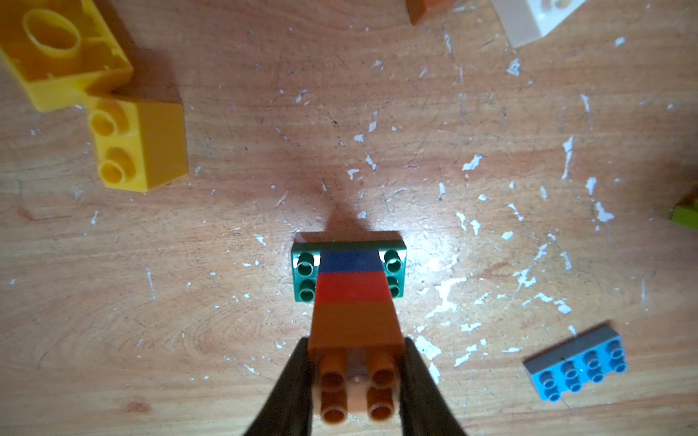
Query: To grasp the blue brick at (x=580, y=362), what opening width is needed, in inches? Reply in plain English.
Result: roughly 1.3 in
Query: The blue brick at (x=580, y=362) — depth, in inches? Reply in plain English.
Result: 6.8 in, roughly.
